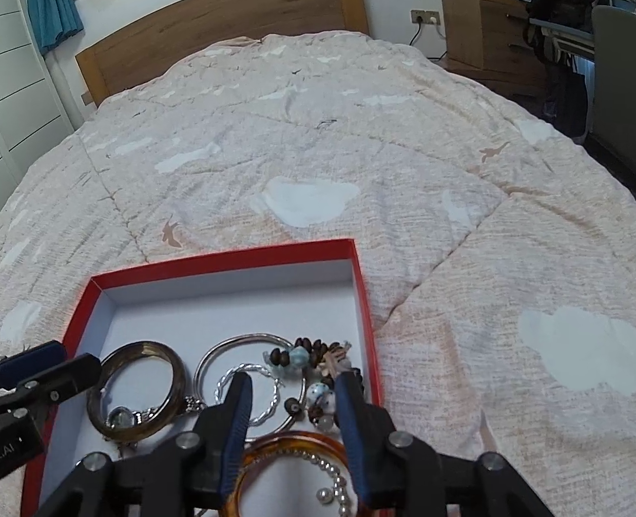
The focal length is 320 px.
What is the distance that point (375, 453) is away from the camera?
0.069 meters

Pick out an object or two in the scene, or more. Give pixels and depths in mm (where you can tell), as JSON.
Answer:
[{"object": "dark brown bangle", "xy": [143, 347]}, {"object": "red box", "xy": [226, 260], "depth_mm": 201}, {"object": "silver bangle", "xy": [242, 342]}]

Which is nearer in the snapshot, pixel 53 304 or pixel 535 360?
pixel 535 360

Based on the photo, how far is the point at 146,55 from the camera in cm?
124.9

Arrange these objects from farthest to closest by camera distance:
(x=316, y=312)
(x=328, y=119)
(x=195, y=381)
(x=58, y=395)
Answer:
1. (x=328, y=119)
2. (x=316, y=312)
3. (x=195, y=381)
4. (x=58, y=395)

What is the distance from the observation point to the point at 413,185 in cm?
28.1

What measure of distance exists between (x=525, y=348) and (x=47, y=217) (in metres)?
0.700

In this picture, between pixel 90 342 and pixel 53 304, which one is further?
pixel 53 304

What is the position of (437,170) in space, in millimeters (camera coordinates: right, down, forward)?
(121, -92, 297)

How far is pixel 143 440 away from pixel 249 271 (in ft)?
0.426

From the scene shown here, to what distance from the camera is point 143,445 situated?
0.142 meters

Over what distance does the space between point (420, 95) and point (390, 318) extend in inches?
19.17

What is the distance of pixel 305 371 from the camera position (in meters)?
0.169

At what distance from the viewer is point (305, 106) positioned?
543 mm

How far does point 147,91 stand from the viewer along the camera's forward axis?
1039 mm

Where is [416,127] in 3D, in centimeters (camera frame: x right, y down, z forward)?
(13.2, -17.7, 38.3)

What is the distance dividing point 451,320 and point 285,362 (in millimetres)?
99

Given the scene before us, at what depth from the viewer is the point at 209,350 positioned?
0.185m
